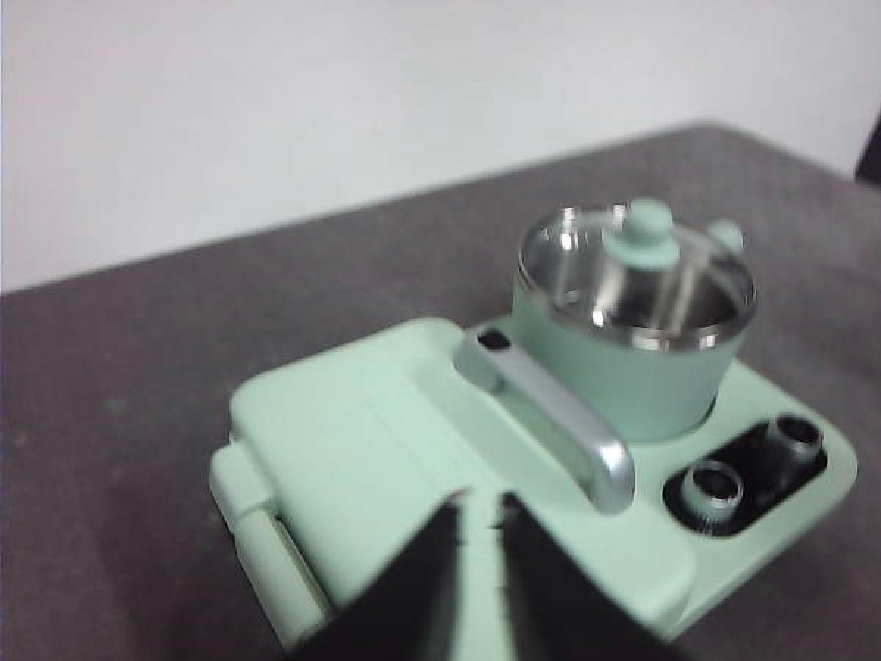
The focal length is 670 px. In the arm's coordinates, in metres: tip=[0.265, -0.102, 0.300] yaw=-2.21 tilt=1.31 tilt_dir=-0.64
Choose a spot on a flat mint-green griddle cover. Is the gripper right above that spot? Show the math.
Flat mint-green griddle cover: at (386, 460)
Spot straight below the gripper: below the picture
Gap right in the picture ≈ -0.053 m
Gap up in the picture ≈ 0.189 m
Picture right, in the arm's axes = (cos(yaw), sin(yaw)) = (cos(-2.21), sin(-2.21)) = (-0.597, -0.803)
Picture up, in the arm's axes = (-sin(yaw), cos(yaw)) = (0.803, -0.597)
Move = gap right * picture right + gap up * picture up = -0.053 * (-0.597, -0.803) + 0.189 * (0.803, -0.597) = (0.183, -0.070) m
Target = tip + move = (0.265, -0.102) + (0.183, -0.070) = (0.448, -0.172) m
Distance to move = sqrt(0.183^2 + (-0.070)^2) = 0.196 m
Lined up (within 0.02 m)? 0.196 >= 0.02, so no
